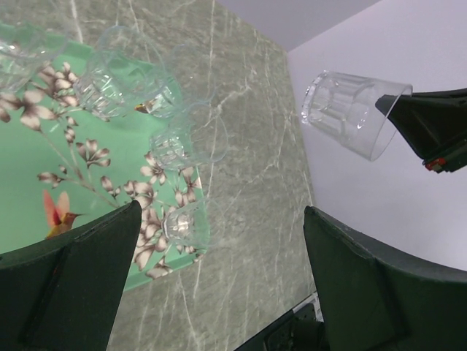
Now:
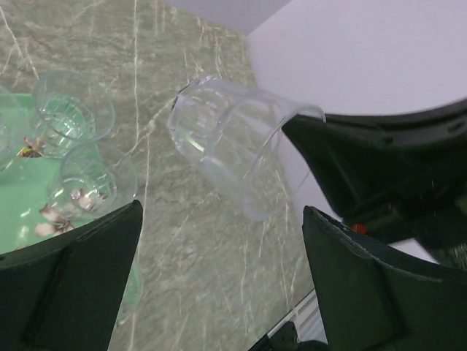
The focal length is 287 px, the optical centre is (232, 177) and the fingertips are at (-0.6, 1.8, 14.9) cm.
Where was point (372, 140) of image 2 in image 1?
[450, 102]
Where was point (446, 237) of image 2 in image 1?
out of view
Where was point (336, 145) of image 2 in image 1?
[419, 111]
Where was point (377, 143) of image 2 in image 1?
[455, 104]
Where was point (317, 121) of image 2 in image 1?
[407, 97]
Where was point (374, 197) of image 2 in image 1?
[450, 139]
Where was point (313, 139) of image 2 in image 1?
[402, 109]
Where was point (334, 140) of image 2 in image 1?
[419, 107]
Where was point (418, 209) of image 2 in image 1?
out of view
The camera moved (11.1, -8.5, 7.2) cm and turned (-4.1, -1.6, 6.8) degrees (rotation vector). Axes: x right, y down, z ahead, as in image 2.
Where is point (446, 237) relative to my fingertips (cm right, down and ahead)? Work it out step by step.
Match in image 1: out of view, so can't triangulate
Depth ≈ 14.0 cm
Right of the camera ≈ 10.6 cm
Down from the camera ≈ 3.0 cm
Offset = (right, down, depth) - fingertips = (10.6, 3.0, 14.0) - (-0.6, 1.8, 14.9) = (11.2, 1.2, -0.9) cm
Between the fingers? no
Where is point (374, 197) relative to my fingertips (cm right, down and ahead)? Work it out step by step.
Match in image 1: (450, 139)
Lens distortion: small
With the camera's turn undone = (450, 139) rotated by (4.1, 1.6, -6.8) degrees = (459, 90)
Parallax in y = 90 - 197 = -107 px
Pixels from centre = 90 - 177 = -87 px
Depth = (focal length · move down - pixels from centre · move ahead) / parallax = (287 · (-8.5) - (-87) · 7.2) / (-107) = (-2439.5 - (-626.4)) / (-107) = -1813.1 / (-107) = 16.9 cm
Right of the camera = (x - centre x) · depth / focal length = (374 - 232) · 16.9 / 287 = 8.4 cm
Down from the camera = (y - centre y) · depth / focal length = (197 - 177) · 16.9 / 287 = 1.2 cm
Offset = (right, down, depth) - fingertips = (8.4, 1.2, 16.9) - (-0.6, 1.8, 14.9) = (9.0, -0.6, 2.0) cm
Between the fingers? no
